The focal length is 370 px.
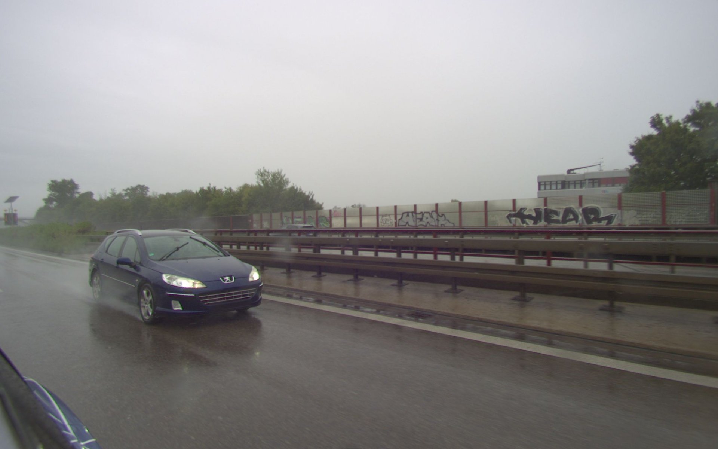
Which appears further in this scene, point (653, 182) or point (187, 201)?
point (187, 201)

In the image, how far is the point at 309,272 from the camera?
11.1 m

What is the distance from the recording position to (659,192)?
20.7m

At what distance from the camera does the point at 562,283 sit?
19.3 ft

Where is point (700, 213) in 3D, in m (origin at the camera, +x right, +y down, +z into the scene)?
(18.32, -0.53, 19.68)

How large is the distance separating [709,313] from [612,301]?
1.15 meters

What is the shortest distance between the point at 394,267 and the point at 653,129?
81.4 ft

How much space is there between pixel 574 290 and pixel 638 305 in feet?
3.15

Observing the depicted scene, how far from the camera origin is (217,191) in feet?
201

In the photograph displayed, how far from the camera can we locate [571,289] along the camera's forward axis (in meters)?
6.64

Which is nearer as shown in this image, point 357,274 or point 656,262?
point 656,262

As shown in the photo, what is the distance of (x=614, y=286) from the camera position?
543 centimetres

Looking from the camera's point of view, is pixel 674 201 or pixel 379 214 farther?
pixel 379 214

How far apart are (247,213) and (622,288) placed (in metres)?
51.4

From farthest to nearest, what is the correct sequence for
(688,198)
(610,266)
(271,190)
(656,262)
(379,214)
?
(271,190) > (379,214) > (688,198) > (656,262) > (610,266)

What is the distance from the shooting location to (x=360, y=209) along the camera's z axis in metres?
35.0

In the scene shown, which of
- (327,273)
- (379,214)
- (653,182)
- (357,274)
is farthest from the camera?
(379,214)

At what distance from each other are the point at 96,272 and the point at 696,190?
26439mm

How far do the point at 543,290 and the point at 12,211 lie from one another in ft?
231

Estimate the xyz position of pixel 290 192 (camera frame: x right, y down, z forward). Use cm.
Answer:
(-846, -392, 4989)

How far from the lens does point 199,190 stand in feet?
200

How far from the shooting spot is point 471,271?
6.91m

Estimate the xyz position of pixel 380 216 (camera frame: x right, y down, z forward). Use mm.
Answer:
(2387, -567, 33576)
